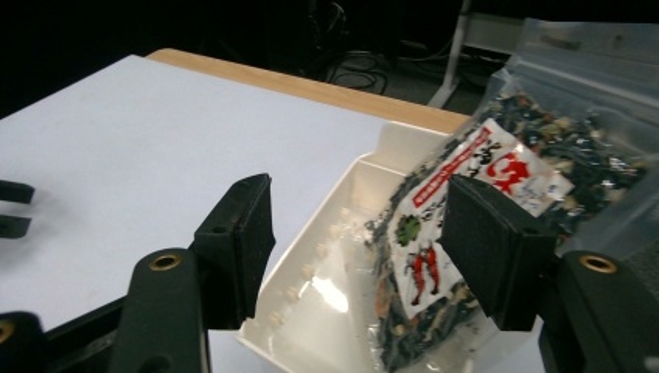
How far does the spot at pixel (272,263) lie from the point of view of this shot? About 33cm from the camera.
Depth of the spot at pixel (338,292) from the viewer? 30cm or so.
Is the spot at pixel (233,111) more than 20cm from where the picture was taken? yes
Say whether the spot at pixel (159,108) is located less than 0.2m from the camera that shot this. no
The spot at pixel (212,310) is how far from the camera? Around 8cm.
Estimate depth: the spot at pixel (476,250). Its depth is about 8cm.
